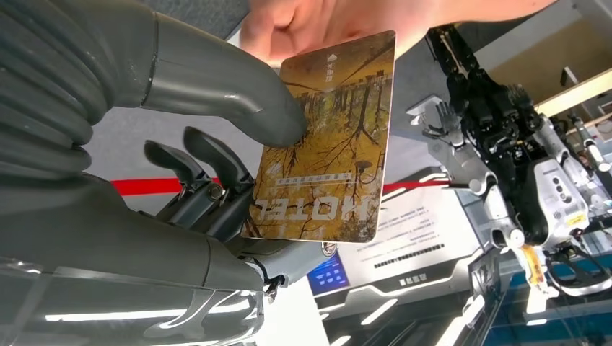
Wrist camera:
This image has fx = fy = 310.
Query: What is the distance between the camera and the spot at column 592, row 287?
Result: ~148 centimeters
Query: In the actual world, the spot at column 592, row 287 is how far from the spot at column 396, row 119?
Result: ~238 centimeters
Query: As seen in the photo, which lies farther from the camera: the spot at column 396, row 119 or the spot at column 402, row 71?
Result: The spot at column 396, row 119
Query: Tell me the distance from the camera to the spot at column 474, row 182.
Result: ~157 centimeters
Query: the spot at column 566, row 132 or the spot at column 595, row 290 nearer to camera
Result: The spot at column 595, row 290
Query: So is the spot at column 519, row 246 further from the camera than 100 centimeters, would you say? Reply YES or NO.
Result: YES
